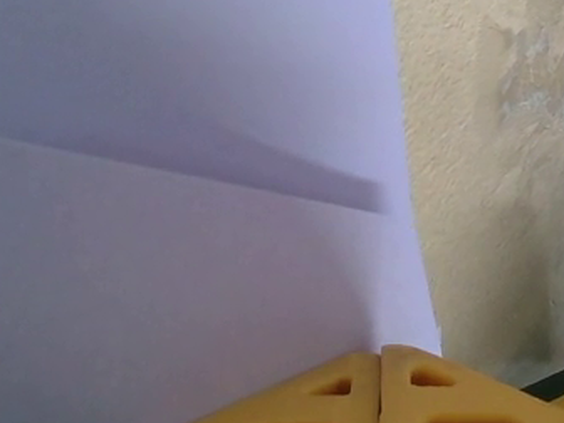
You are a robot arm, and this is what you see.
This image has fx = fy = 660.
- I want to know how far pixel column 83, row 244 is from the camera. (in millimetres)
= 73
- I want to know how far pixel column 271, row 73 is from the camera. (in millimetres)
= 82
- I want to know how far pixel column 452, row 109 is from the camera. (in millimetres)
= 111
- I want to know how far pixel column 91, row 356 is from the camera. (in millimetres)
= 78
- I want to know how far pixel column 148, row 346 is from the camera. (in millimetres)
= 83
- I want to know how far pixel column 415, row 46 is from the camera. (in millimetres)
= 99
